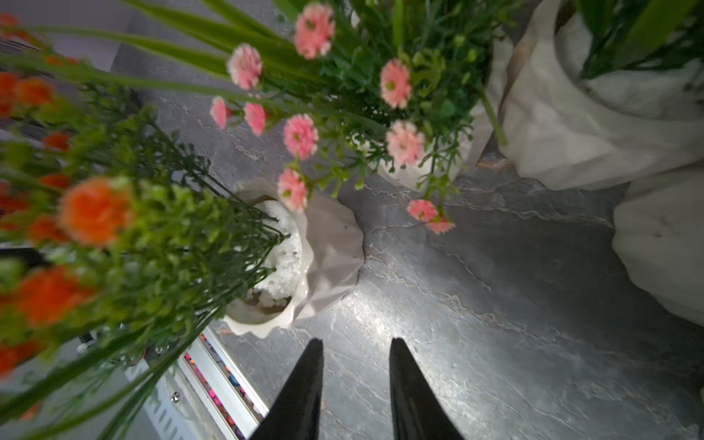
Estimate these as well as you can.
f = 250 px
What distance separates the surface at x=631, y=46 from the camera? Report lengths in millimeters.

81

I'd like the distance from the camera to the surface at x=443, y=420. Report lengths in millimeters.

60

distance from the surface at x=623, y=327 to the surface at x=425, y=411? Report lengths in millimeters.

155

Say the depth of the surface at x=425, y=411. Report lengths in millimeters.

63

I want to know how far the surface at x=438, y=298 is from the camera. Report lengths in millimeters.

175

